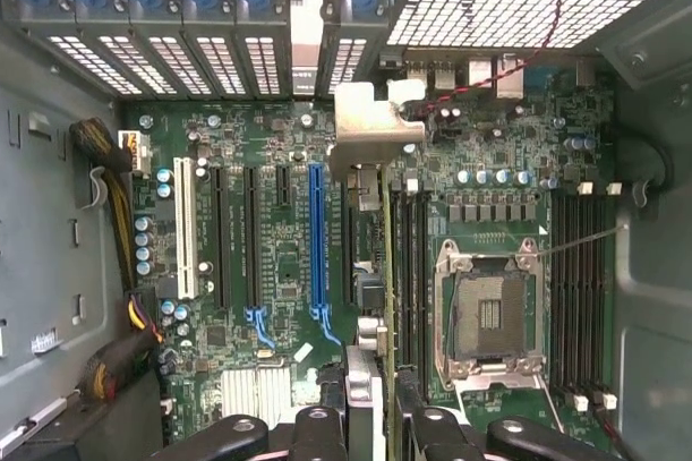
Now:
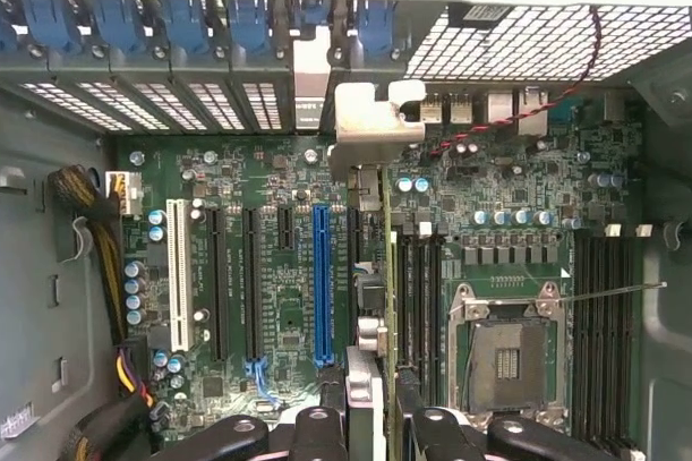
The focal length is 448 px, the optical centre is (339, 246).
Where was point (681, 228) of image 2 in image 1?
[647, 186]
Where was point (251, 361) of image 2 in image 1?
[252, 309]
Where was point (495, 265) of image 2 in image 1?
[478, 222]
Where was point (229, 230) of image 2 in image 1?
[231, 188]
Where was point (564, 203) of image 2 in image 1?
[542, 165]
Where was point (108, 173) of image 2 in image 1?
[120, 132]
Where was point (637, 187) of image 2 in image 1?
[608, 150]
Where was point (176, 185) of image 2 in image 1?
[182, 146]
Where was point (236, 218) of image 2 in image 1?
[237, 177]
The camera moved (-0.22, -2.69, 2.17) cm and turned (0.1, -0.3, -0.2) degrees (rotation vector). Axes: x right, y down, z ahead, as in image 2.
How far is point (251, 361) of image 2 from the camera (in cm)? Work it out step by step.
Same point in image 1: (252, 309)
Lens distortion: small
Without the rotation = (252, 309) rotated by (-0.1, 0.3, 0.2) degrees = (254, 309)
Parallax in y = 309 - 361 = -52 px
Pixels from centre = 309 - 246 = 63 px
Depth = (focal length * move down - pixels from centre * move ahead) / parallax = (448 * (-2.69) - 63 * 2.17) / (-52) = (-1205.12 - 136.71) / (-52) = -1341.83 / (-52) = 25.8 cm
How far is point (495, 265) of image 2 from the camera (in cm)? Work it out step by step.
Same point in image 1: (478, 222)
Lens distortion: small
Without the rotation = (478, 222) rotated by (-0.1, 0.3, 0.2) degrees = (481, 223)
Parallax in y = 223 - 265 = -42 px
Pixels from centre = 223 - 246 = -23 px
Depth = (focal length * move down - pixels from centre * move ahead) / parallax = (448 * (-2.69) - (-23) * 2.17) / (-42) = (-1205.12 - (-49.91)) / (-42) = -1155.21 / (-42) = 27.5 cm
